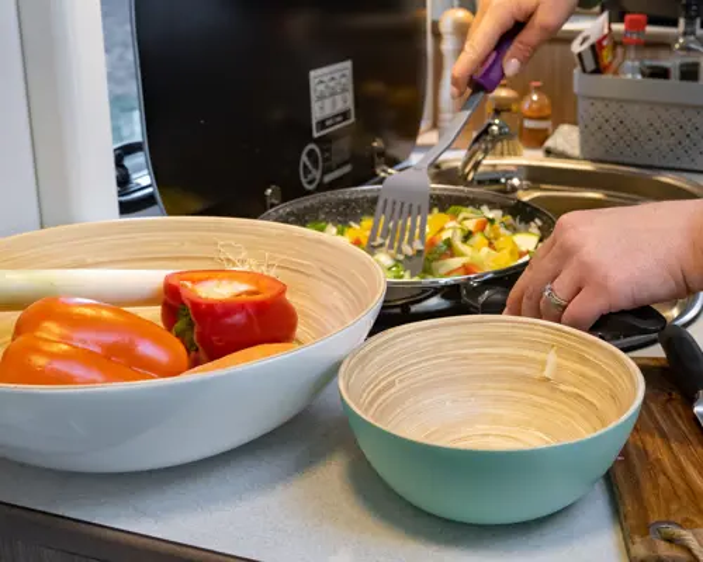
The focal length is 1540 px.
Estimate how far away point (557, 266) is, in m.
1.118
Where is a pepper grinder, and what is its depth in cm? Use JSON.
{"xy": [450, 55], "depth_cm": 181.6}
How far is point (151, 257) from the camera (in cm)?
117.4
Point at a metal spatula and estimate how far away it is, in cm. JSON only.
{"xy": [415, 179], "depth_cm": 135.9}
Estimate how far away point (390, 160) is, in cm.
171.3
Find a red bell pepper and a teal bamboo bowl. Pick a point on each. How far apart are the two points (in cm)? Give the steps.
Red bell pepper: pixel (227, 311), depth ≈ 106.2 cm
Teal bamboo bowl: pixel (491, 415), depth ≈ 105.4 cm
Gap in the image plane ≈ 19.5 cm
Depth gap = 106.2 − 105.4 = 0.8 cm
Total distance = √(gap in the image plane² + depth gap²) = √(19.5² + 0.8²) = 19.5 cm
